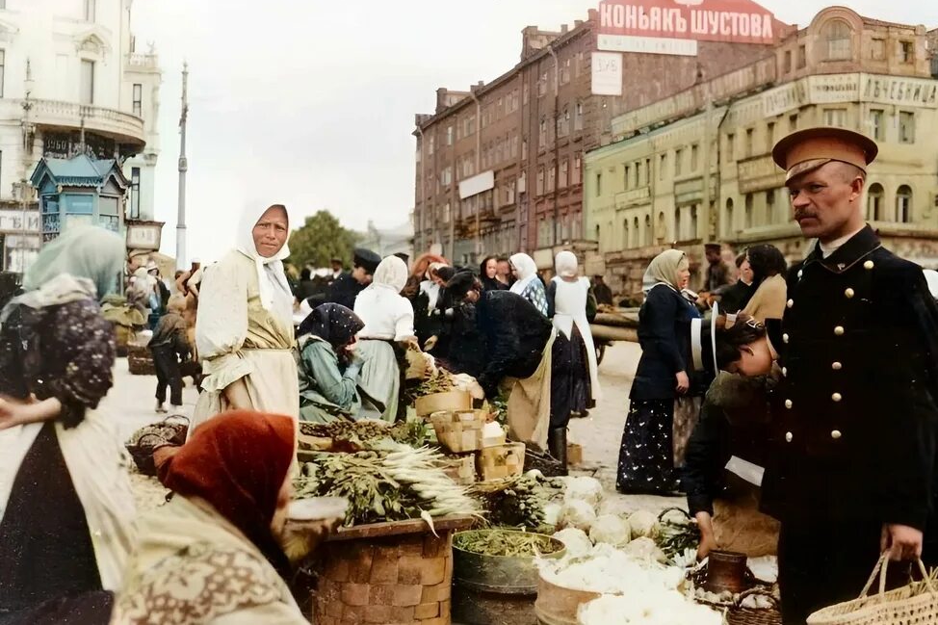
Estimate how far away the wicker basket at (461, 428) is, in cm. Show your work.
Endpoints: (429, 421), (485, 421)
Actual size ≈ 27.7 cm
Size in pixels = 485 − 429 = 56 px
Focal length ≈ 1030 px
Depth = focal length × actual size / size in pixels = 1030 × 27.7 / 56 = 509.5 cm
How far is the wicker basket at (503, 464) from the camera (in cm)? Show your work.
Endpoints: (476, 461), (524, 461)
Actual size ≈ 25.1 cm
Size in pixels = 524 − 476 = 48 px
Depth = focal length × actual size / size in pixels = 1030 × 25.1 / 48 = 538.6 cm
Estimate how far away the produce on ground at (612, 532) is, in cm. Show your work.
Endpoints: (588, 530), (631, 530)
Actual size ≈ 19.2 cm
Size in pixels = 631 − 588 = 43 px
Depth = focal length × actual size / size in pixels = 1030 × 19.2 / 43 = 459.9 cm
